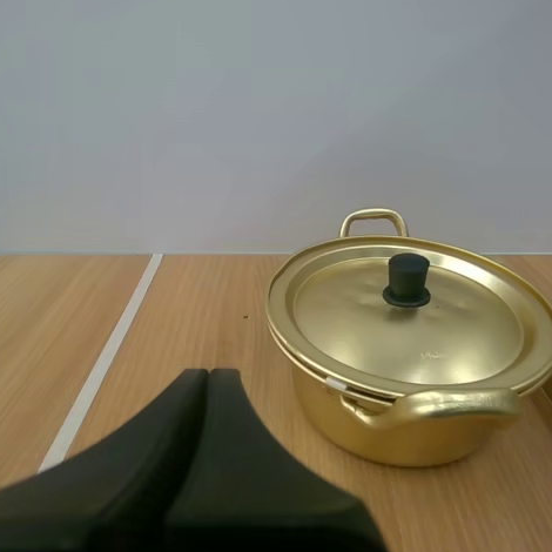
Next: the side handles at column 448, row 406 or the small black knob at column 406, row 278, which is closer to the camera? -> The side handles
real length of the small black knob at column 406, row 278? -> 0.032 meters
Width of the small black knob at column 406, row 278 please. -> 0.020 meters
